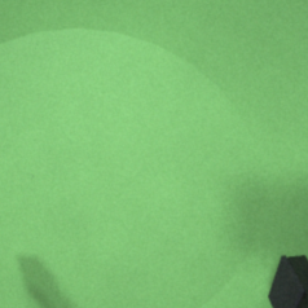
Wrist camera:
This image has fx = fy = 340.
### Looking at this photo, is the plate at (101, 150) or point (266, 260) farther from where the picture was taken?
Point (266, 260)

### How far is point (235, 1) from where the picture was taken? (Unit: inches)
Roughly 3.6 in

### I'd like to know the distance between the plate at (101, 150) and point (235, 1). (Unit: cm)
Roughly 6.5 cm

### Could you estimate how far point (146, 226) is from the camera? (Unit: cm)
Roughly 13.0 cm

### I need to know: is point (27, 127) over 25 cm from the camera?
No

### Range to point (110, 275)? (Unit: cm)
Roughly 14.0 cm

